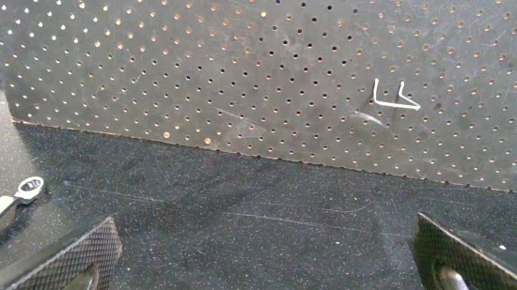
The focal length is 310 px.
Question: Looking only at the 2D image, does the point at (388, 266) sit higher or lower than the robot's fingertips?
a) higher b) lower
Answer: b

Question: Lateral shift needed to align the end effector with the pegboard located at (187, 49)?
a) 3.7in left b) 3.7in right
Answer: a

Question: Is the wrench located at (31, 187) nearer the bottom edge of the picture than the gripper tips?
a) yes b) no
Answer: b

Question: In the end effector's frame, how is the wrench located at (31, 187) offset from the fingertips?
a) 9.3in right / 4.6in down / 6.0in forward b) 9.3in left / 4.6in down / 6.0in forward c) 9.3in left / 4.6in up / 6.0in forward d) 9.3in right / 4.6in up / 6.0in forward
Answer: b

